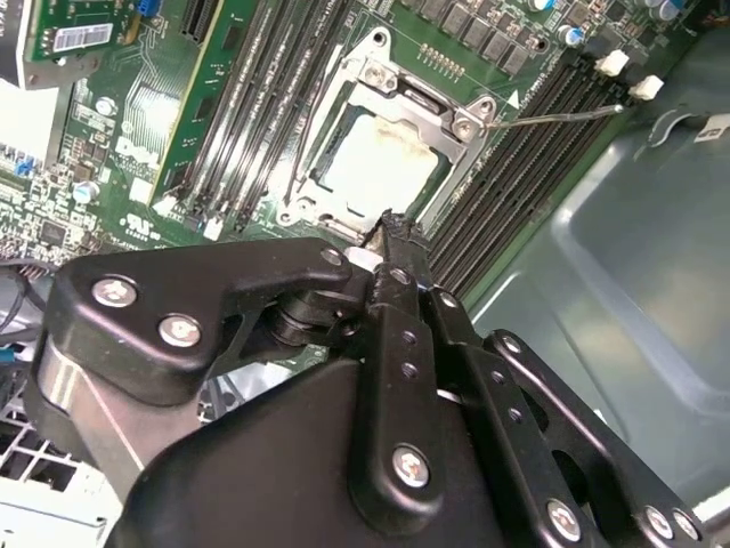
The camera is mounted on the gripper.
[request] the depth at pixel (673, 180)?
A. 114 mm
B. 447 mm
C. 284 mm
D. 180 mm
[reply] D.
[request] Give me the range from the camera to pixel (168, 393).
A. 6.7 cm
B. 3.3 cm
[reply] A.
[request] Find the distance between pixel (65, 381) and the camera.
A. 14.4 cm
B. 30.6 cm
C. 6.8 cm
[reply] C.
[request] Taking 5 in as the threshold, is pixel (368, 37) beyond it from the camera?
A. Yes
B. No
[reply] A.
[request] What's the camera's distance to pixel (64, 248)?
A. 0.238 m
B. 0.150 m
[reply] A.
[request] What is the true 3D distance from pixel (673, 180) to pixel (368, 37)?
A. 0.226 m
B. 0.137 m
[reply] B.
